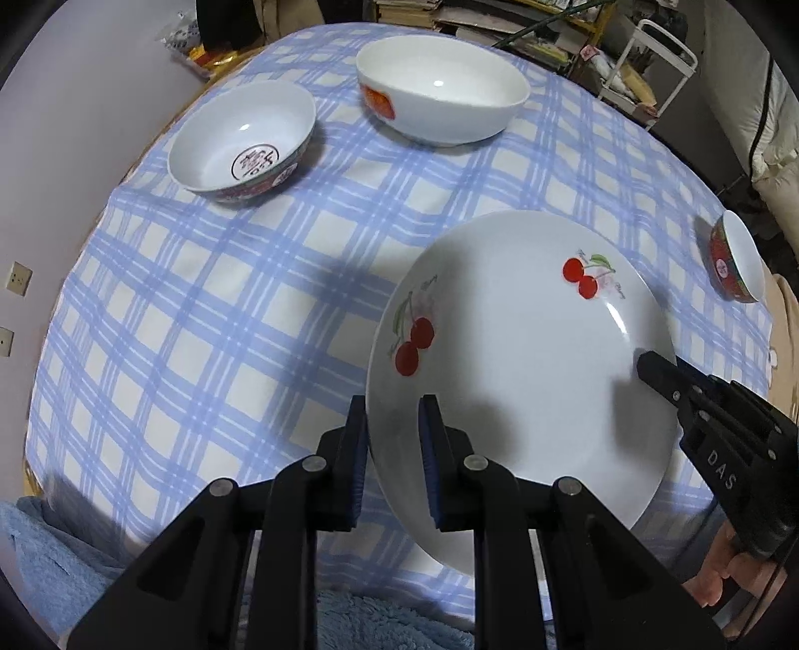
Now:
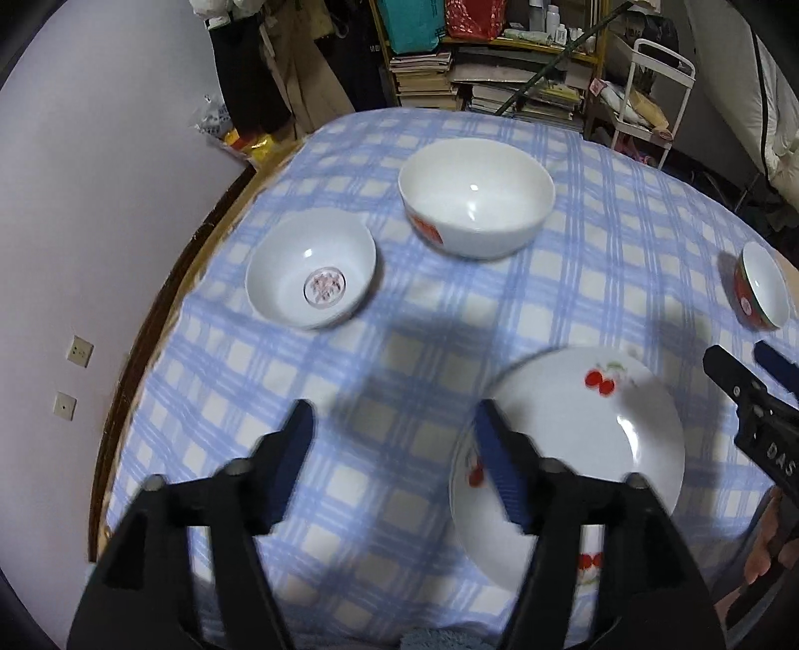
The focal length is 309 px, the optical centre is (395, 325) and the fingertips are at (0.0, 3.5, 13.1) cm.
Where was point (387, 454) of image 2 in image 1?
[300, 353]
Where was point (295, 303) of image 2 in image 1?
[219, 177]
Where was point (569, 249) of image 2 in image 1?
[537, 156]
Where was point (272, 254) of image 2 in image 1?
[204, 127]
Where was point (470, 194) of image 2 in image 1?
[433, 85]
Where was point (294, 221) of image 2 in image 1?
[234, 95]
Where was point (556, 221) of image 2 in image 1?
[526, 129]
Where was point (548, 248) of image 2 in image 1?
[514, 150]
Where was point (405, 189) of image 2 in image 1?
[363, 63]
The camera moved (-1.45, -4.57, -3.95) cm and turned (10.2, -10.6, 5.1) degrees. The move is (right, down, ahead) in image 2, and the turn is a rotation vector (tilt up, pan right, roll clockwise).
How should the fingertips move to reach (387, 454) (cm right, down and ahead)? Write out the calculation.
In image 1: (300, 353)
Lens distortion: too large to triangulate
Depth ≈ 22.2 cm
Right of the camera ≈ -0.6 cm
Down from the camera ≈ 9.8 cm
Offset = (right, down, depth) - fingertips = (-0.6, 9.8, 22.2) - (0.0, 3.5, 13.1) = (-0.6, 6.3, 9.1) cm
Is that point where the fingertips would close? no
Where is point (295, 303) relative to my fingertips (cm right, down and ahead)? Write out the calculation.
In image 1: (219, 177)
Lens distortion: too large to triangulate
Depth ≈ 27.6 cm
Right of the camera ≈ -9.3 cm
Down from the camera ≈ -2.1 cm
Offset = (right, down, depth) - fingertips = (-9.3, -2.1, 27.6) - (0.0, 3.5, 13.1) = (-9.3, -5.6, 14.5) cm
Is that point where the fingertips would close? no
